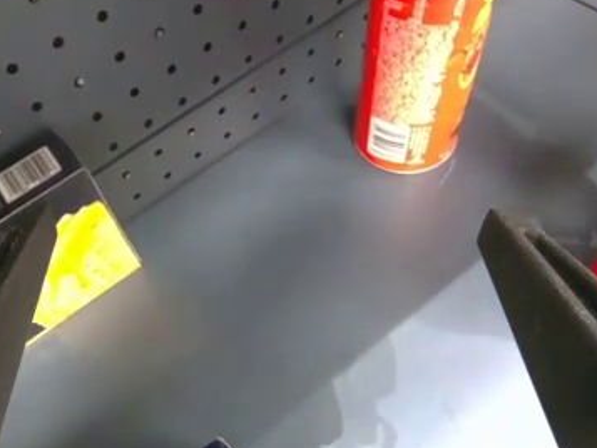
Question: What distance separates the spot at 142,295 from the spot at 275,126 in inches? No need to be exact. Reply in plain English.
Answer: The estimated distance from the spot at 275,126 to the spot at 142,295 is 6 inches.

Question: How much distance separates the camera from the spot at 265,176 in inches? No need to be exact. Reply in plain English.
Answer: From the look of it, the spot at 265,176 is 15 inches from the camera.

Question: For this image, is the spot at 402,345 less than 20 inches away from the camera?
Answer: yep

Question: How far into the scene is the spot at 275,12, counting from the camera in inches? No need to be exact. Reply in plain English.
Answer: The depth of the spot at 275,12 is 13 inches.

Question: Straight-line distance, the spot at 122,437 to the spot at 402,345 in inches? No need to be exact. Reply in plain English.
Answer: The distance from the spot at 122,437 to the spot at 402,345 is 6 inches.

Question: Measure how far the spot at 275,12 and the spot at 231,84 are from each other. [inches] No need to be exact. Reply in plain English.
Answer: The straight-line distance between the spot at 275,12 and the spot at 231,84 is 2 inches.

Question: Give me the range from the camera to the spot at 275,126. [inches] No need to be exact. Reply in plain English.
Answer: The distance between the lens and the spot at 275,126 is 16 inches.

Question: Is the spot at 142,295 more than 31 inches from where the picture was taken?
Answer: nope

